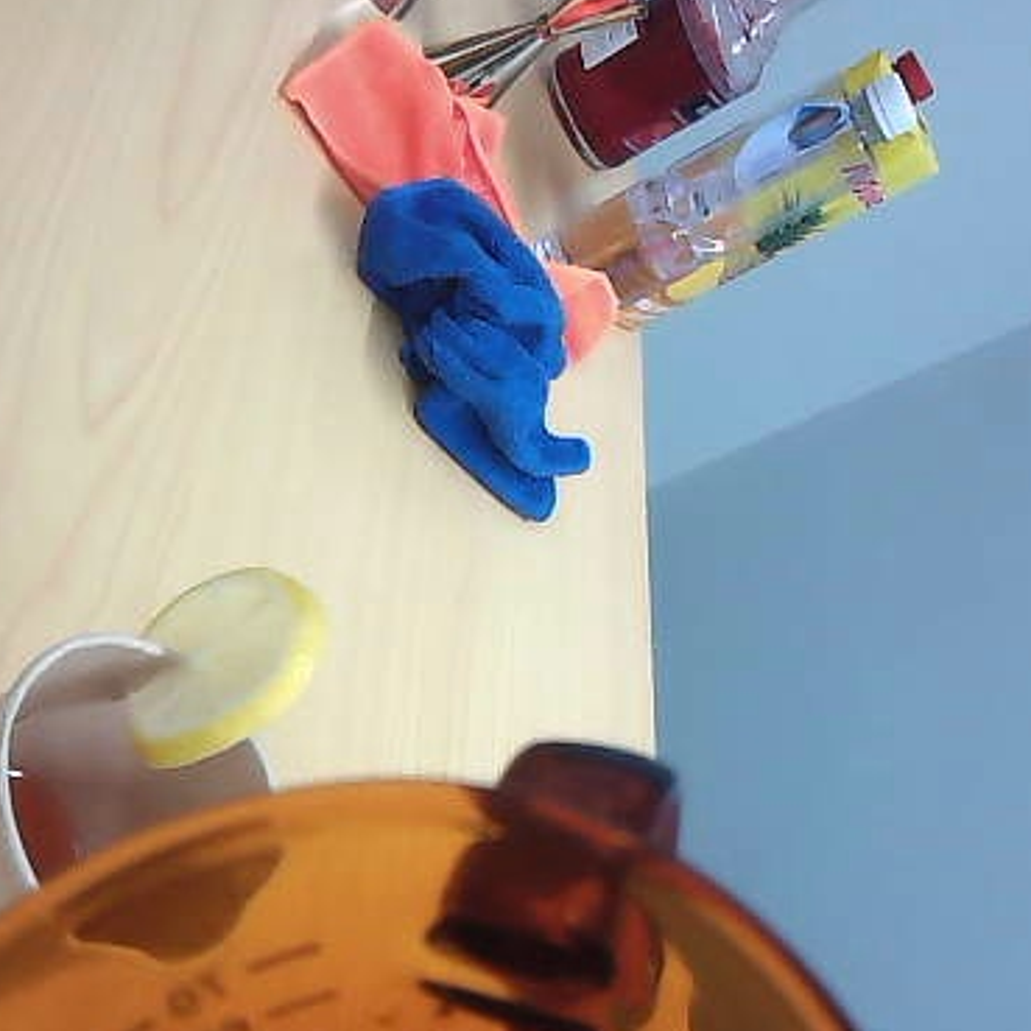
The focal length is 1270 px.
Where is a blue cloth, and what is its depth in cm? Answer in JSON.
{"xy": [445, 264], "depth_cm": 58.6}
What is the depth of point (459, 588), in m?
0.594
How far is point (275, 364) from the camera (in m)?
0.524
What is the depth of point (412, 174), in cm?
65.5
